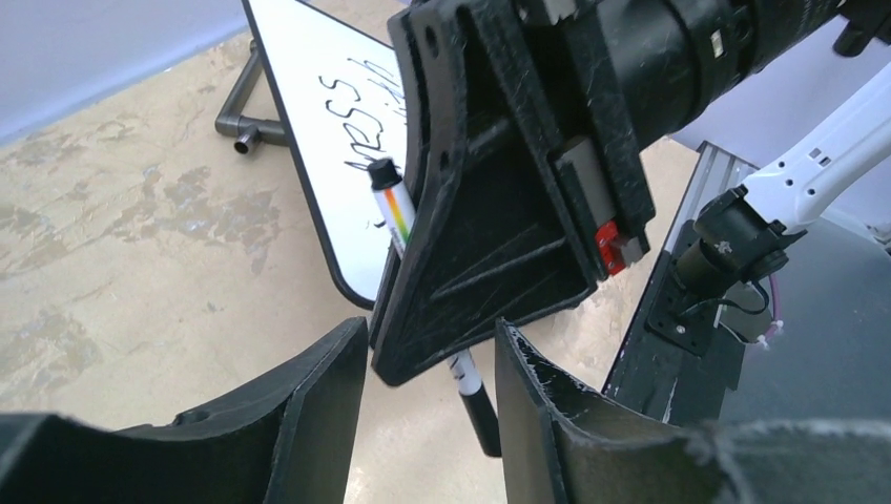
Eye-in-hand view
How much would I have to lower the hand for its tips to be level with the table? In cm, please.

29.2

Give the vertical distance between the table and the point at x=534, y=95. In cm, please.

35.9

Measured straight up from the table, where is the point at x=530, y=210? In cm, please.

32.1

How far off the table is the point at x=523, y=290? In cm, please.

29.8

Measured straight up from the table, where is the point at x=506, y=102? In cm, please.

35.6

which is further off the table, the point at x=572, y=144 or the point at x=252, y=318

point at x=572, y=144

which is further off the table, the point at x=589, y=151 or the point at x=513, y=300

point at x=589, y=151

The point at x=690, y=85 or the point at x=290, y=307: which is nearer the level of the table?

point at x=290, y=307

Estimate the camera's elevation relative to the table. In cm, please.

42.8

